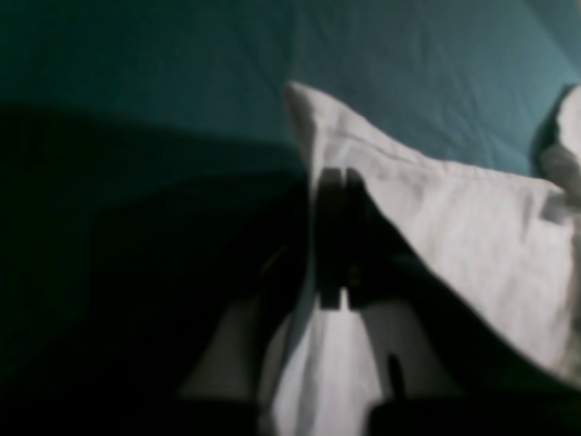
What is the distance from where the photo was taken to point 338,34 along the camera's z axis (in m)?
0.160

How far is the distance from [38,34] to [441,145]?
204 millimetres

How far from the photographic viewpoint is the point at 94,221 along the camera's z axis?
110mm

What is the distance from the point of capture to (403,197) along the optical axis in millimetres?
180

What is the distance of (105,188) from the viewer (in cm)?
11.2

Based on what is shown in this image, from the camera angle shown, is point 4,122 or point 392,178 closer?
point 4,122

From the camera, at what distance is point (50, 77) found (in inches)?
4.09

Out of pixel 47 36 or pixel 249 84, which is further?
pixel 249 84

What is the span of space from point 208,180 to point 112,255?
41 mm

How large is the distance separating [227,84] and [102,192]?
2.36 inches

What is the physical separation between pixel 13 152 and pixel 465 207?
9.10 inches

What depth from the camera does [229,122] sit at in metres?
0.133

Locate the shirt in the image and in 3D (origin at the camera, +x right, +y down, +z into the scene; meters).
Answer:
(477, 230), at (0.139, 0.009, 0.229)

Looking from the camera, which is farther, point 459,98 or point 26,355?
point 459,98

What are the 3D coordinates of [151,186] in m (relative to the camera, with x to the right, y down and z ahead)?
(-0.047, -0.011, 0.119)

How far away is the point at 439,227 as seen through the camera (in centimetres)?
20.1

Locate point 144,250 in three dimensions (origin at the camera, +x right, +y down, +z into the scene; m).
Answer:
(-0.049, 0.011, 0.118)

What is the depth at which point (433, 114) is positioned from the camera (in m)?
0.204
